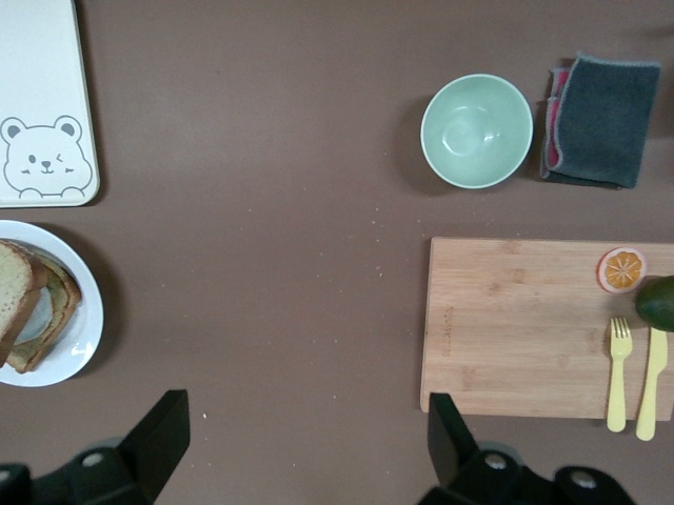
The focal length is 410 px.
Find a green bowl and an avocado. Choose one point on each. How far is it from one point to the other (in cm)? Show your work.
Green bowl: pixel (478, 121), depth: about 47.4 cm
Avocado: pixel (654, 304), depth: about 46.9 cm
Difference across the image: about 29.5 cm
Depth difference = 47.4 - 46.9 = 0.5 cm
Straight-line distance = sqrt(difference across the image^2 + depth difference^2) = sqrt(29.5^2 + 0.5^2) = 29.5 cm
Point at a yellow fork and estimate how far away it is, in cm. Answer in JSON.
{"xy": [621, 337], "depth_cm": 50.9}
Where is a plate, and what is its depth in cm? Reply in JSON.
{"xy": [76, 344], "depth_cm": 55.0}
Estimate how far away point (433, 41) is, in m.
0.473
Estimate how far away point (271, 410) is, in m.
0.574
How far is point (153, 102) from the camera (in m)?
0.499
